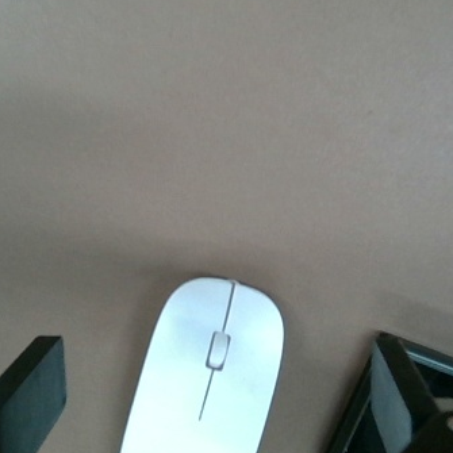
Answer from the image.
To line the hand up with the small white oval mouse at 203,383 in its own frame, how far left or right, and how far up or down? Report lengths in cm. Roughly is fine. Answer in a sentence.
In the end effector's frame, pointing the fingers straight at the small white oval mouse at 203,383 calls for a shift of 1 cm to the left and 3 cm down.

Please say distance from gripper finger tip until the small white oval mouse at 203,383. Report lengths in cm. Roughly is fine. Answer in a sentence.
The fingertips are 5 cm from the small white oval mouse at 203,383.

